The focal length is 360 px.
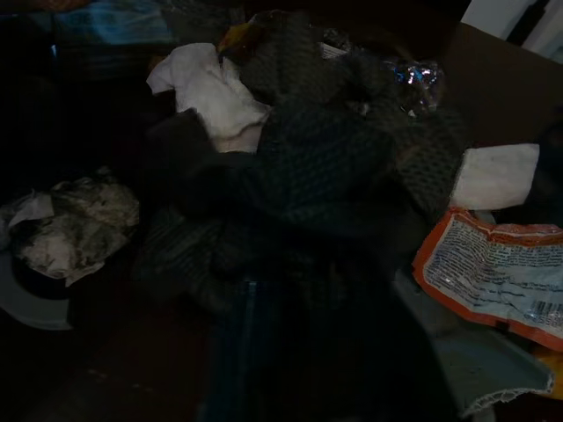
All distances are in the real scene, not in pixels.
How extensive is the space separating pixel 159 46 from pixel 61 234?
0.168 meters

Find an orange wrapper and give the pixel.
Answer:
(493,273)

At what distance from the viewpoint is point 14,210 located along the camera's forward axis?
0.455 ft

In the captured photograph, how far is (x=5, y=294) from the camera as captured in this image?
0.135 m

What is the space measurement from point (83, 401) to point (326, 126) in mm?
126

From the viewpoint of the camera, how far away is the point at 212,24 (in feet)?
0.896

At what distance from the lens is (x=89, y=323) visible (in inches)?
5.51

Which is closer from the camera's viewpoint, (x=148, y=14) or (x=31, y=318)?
(x=31, y=318)

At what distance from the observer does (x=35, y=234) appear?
0.136 m

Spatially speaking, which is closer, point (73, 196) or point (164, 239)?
point (164, 239)

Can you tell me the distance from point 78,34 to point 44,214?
16.0 cm

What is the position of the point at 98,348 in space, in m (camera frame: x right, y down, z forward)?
(-0.071, 0.055, 0.136)

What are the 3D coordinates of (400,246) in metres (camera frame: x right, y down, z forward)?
(0.031, 0.010, 0.091)

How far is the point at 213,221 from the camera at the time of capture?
3.85 inches

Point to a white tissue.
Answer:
(211, 92)

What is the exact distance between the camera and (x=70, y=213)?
0.476 feet

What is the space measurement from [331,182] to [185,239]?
4.4cm

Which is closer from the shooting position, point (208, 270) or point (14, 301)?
point (208, 270)

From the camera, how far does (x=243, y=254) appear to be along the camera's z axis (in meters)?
0.091
